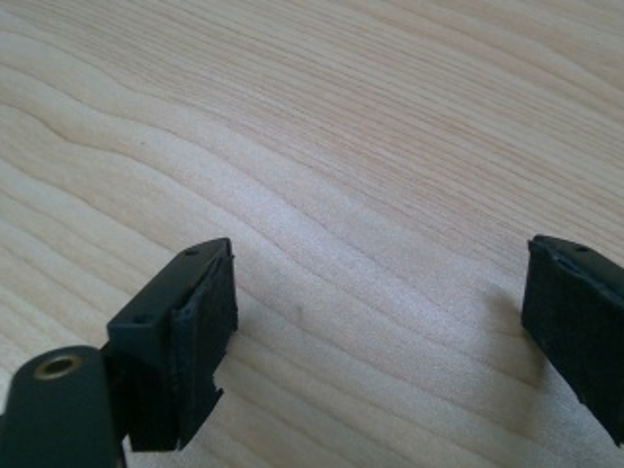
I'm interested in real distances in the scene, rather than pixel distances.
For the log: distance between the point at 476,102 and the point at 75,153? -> Best guess: 13 cm.
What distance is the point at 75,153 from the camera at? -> About 14 cm.
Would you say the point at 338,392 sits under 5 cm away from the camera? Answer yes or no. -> no
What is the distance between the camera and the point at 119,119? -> Somewhere near 14 cm.
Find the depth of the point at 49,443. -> Its depth is about 5 cm.
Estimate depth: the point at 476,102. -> Estimated at 14 cm.
